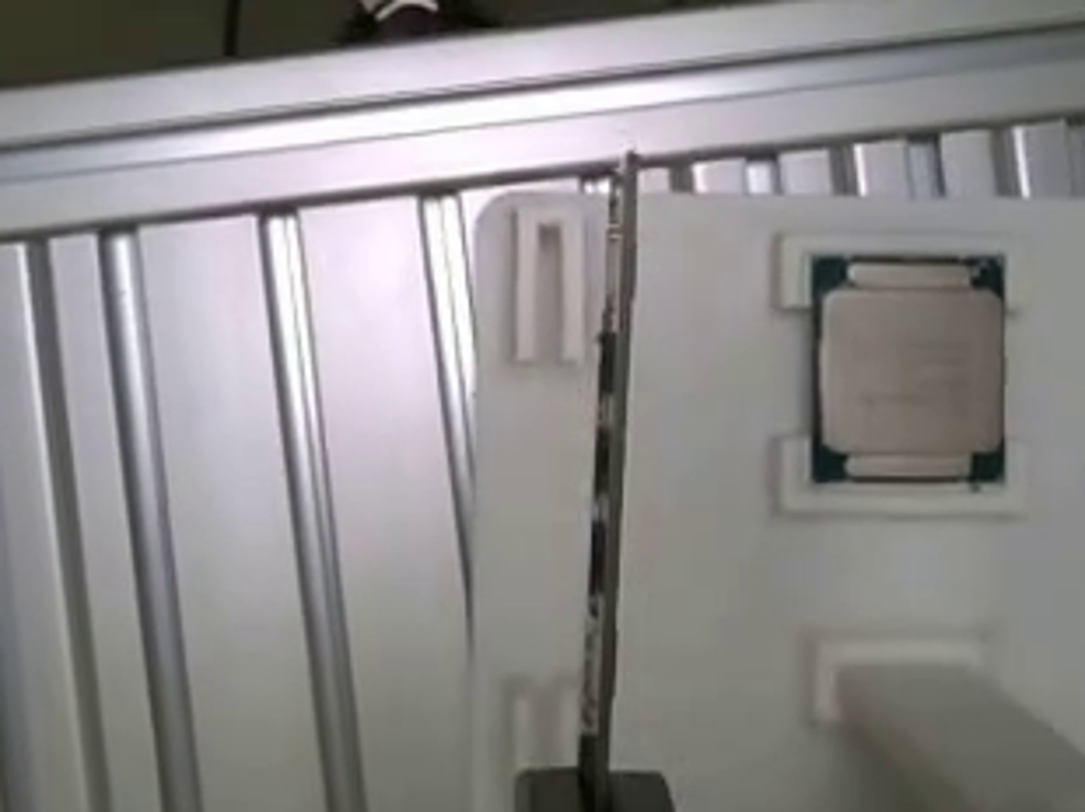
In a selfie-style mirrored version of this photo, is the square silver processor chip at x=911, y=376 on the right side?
no

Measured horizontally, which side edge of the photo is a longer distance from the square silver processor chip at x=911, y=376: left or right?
left

